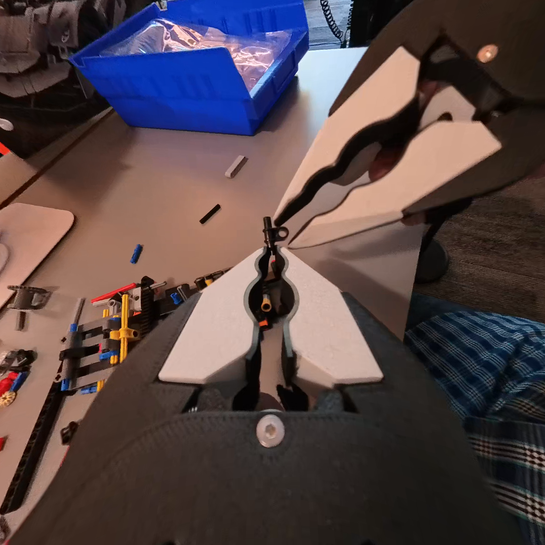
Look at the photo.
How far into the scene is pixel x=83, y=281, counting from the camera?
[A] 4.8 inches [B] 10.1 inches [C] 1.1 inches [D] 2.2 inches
[B]

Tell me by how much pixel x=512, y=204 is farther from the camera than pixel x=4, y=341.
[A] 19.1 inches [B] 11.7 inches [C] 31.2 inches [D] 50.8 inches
[C]

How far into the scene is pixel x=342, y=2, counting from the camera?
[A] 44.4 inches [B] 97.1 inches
[B]

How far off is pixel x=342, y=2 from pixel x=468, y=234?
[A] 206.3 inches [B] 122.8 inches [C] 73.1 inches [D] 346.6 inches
[B]

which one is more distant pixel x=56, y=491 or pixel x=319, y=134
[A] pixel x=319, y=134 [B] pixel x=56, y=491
[A]

